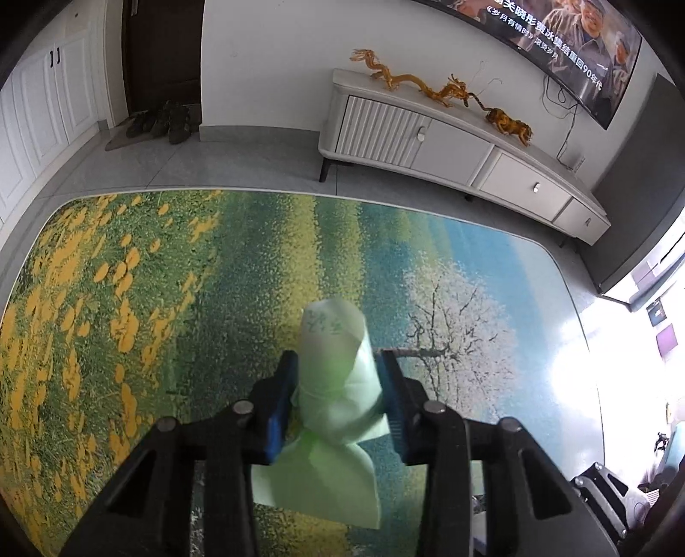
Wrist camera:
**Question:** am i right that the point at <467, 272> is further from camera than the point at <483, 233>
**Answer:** no

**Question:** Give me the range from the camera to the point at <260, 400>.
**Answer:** about 81 mm

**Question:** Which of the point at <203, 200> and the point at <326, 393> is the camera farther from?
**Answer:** the point at <203, 200>

